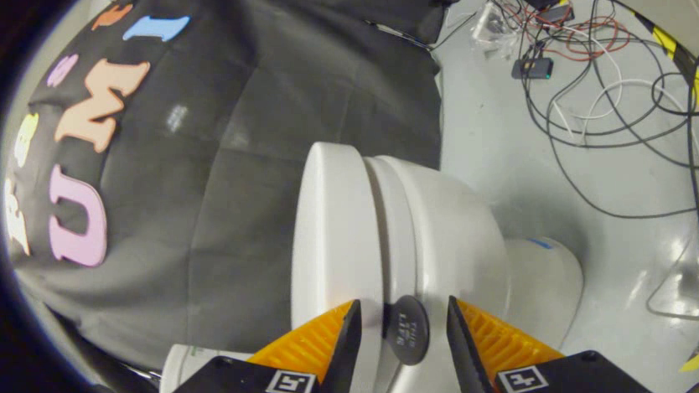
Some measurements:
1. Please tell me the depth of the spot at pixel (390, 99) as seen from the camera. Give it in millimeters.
About 866 millimeters
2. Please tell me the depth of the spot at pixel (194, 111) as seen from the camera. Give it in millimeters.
About 660 millimeters
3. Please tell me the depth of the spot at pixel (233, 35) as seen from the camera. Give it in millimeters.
About 727 millimeters
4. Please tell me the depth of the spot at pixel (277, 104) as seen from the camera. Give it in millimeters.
About 756 millimeters
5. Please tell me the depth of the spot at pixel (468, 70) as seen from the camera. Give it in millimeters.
About 733 millimeters
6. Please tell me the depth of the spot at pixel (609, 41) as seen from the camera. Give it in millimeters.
About 248 millimeters
